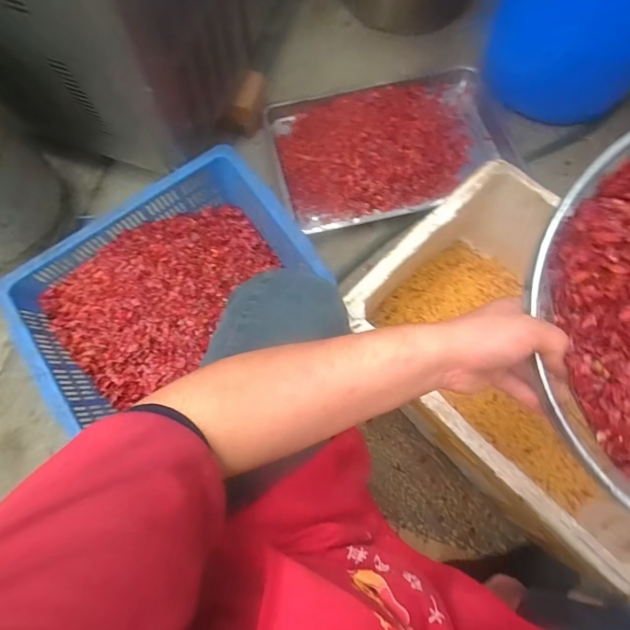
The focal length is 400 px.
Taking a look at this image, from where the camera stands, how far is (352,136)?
0.976 m

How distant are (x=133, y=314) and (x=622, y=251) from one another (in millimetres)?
762

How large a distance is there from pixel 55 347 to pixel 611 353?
0.874 m

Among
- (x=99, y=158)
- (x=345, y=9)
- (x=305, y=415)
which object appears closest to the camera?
(x=305, y=415)

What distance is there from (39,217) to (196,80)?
0.423 metres

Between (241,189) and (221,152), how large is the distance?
0.086 meters

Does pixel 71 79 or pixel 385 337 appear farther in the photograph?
pixel 71 79

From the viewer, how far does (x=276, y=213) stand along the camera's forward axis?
2.569ft

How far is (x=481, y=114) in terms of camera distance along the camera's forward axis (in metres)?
1.059

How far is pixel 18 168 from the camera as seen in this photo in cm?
74.0

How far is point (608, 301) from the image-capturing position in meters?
0.366

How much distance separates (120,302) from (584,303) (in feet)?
2.489

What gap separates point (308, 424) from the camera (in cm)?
29.3

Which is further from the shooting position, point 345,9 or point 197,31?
point 345,9

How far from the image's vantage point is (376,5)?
1.149m

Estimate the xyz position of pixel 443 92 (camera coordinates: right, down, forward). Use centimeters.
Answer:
(35.2, -60.8, 108.9)

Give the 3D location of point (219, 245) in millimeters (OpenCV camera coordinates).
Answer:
(-208, -151, 863)

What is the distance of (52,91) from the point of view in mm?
862

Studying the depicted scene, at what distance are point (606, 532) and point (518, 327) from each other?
0.601m

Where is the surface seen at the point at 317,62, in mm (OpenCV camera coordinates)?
(8, -711, 1121)

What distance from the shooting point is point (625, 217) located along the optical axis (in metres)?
0.372

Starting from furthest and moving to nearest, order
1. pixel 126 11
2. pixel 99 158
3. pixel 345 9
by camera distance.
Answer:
pixel 345 9
pixel 99 158
pixel 126 11

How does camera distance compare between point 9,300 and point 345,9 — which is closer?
point 9,300
